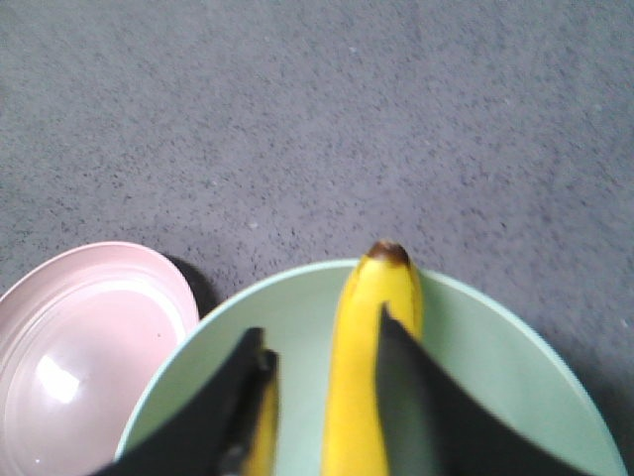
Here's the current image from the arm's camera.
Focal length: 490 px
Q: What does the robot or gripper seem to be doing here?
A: It seems to be picking up or placing a banana on a green dish.
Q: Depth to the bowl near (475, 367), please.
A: 9.2 in
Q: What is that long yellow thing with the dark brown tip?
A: It looks like a banana, possibly a toy one.
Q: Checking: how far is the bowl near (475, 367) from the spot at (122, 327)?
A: 9.8 in
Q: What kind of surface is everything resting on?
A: Everything is resting on a dark grey surface with fine pale speckles.
